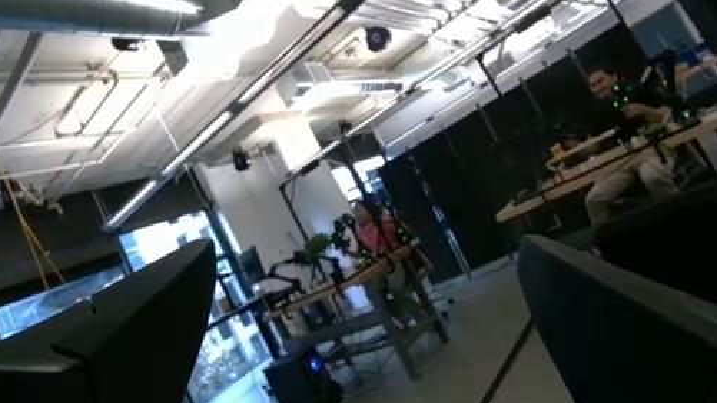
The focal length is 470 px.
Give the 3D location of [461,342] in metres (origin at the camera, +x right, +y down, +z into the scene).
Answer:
(0.636, 0.873, 2.945)

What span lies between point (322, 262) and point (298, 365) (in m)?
0.699

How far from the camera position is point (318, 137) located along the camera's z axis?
4.539 meters

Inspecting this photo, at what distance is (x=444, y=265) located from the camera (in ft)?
12.234

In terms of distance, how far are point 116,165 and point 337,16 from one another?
2.617m

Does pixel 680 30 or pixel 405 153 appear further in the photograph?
pixel 405 153

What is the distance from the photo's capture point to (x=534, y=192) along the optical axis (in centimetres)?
286.6

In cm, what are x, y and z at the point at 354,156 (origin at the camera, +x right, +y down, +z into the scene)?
(-4.6, -42.5, 435.9)

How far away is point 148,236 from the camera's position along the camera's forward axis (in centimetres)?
439.2

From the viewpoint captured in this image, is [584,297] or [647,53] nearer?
[584,297]

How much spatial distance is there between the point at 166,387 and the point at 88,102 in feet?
12.901

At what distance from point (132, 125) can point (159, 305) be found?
4216 millimetres

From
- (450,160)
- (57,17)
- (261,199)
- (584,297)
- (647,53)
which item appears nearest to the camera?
(584,297)

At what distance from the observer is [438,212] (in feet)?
12.289

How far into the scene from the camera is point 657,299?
2.99 inches

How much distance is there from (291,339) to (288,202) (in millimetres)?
1636

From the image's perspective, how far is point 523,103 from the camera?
314.7cm

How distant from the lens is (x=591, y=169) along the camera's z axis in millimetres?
2616

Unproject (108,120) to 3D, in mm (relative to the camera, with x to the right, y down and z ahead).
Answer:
(-2031, -655, 3639)

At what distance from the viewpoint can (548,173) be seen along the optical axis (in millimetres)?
2894

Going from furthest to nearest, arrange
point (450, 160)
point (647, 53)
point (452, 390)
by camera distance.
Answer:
point (450, 160), point (647, 53), point (452, 390)

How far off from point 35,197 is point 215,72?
233.4 cm

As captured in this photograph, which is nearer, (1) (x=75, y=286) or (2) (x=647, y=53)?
(2) (x=647, y=53)
